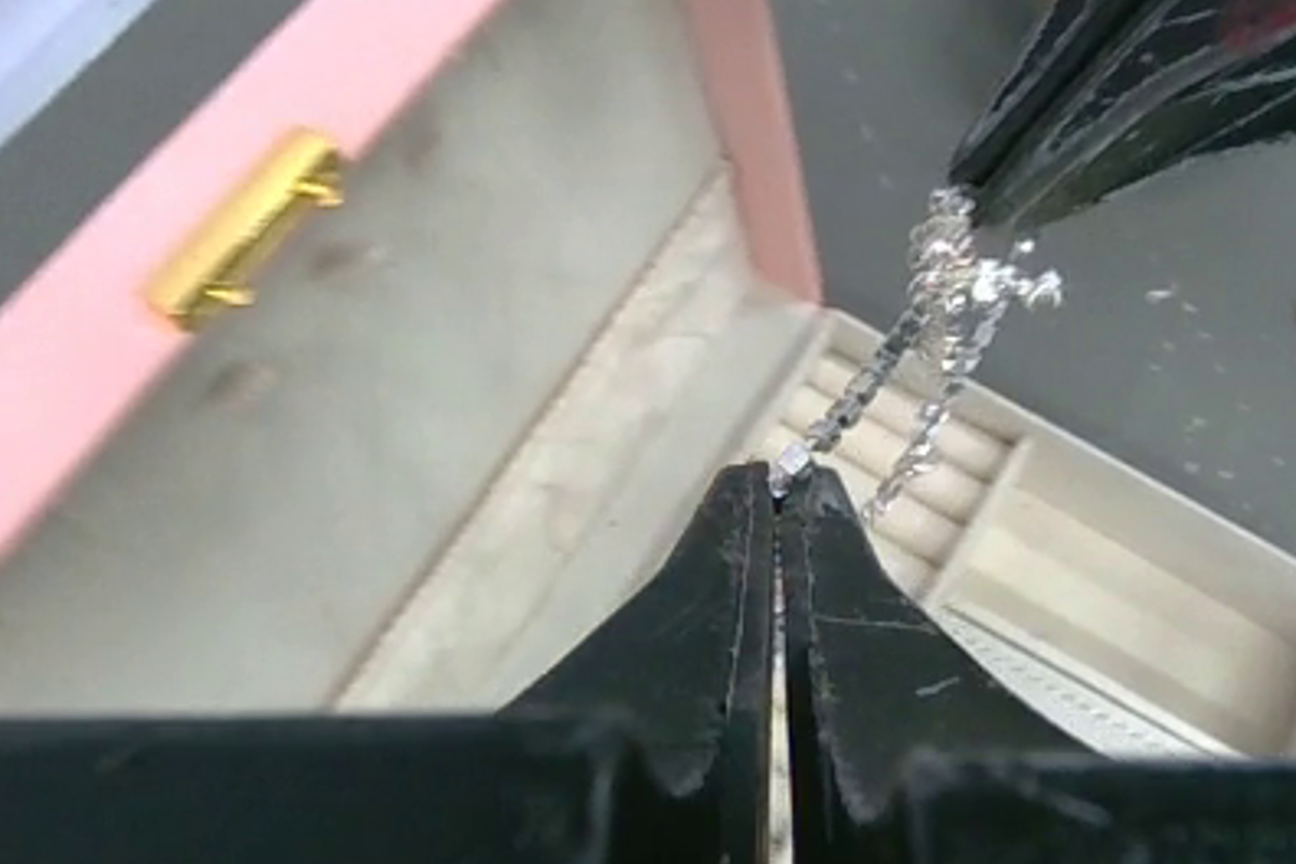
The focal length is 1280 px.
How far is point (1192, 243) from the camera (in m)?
0.47
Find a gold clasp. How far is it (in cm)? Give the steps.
Position in the image: (227, 250)
Opposite edges: (174, 318), (332, 148)
Size in pixels = √((332 − 174)² + (318 − 148)²) = 232 px
Real size ≈ 3.0 cm
Distance from the camera = focal length × real size / size in pixels = 1280 × 3.0 / 232 = 16.6 cm
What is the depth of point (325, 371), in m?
0.22
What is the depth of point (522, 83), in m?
0.24
